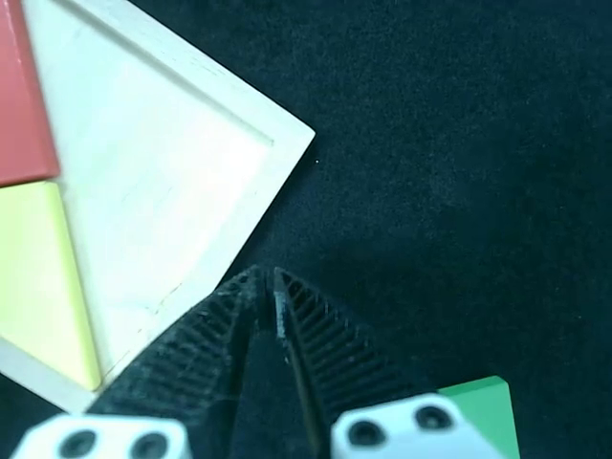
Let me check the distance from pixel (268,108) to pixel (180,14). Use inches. 1.9 inches
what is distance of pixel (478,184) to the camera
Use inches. 6.5 inches
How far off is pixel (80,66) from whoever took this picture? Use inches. 5.9 inches
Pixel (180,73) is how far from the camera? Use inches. 5.9 inches
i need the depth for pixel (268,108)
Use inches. 6.0 inches
